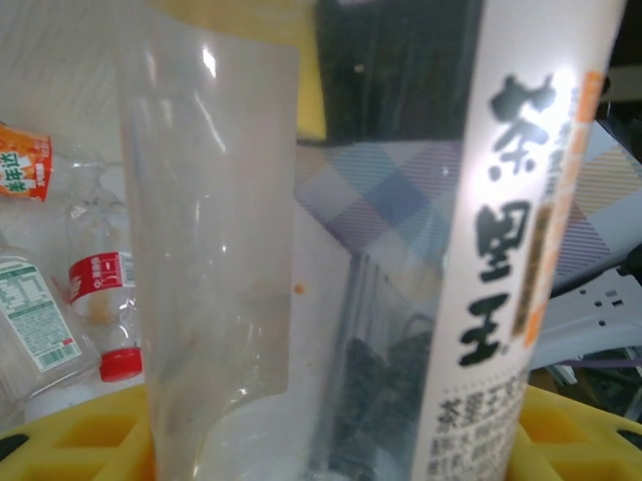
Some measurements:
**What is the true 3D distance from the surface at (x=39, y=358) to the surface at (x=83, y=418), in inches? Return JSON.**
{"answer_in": 9.0}

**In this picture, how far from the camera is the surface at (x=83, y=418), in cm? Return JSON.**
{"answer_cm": 6.3}

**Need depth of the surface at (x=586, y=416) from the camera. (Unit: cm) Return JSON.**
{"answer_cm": 6.3}

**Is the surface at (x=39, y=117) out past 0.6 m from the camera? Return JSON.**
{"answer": false}

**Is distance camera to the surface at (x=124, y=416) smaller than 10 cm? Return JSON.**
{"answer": true}

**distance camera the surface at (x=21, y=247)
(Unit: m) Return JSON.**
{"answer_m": 0.324}

